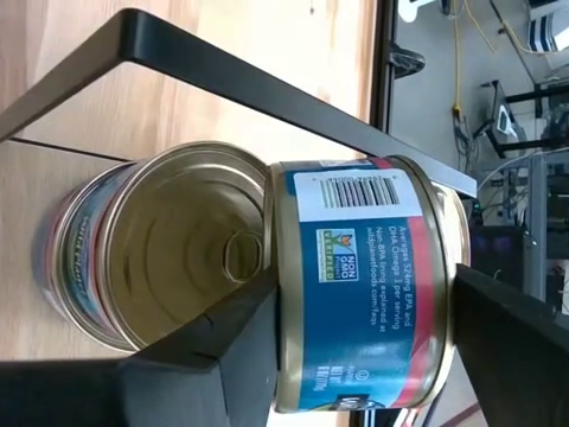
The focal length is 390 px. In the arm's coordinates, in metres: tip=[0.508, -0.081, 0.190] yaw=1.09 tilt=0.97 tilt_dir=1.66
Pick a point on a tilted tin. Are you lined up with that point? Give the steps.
Tilted tin: at (358, 285)
Where the gripper would land if it went straight down: (373, 280)
Offset right in the picture ≈ -0.016 m
Offset up in the picture ≈ 0.000 m
Picture right, in the arm's axes = (cos(yaw), sin(yaw)) = (cos(1.09), sin(1.09)) = (0.462, 0.887)
Picture up, in the arm's axes = (-sin(yaw), cos(yaw)) = (-0.887, 0.462)
Move = offset right × picture right + offset up × picture up = -0.016 × (0.462, 0.887) + 0.000 × (-0.887, 0.462) = (-0.007, -0.014) m
Goal = tip + move = (0.508, -0.081) + (-0.007, -0.014) = (0.501, -0.095) m
Length of the move = √((-0.007)² + (-0.014)²) = 0.016 m
Lined up (within 0.02 m)? 0.016 < 0.02, so yes
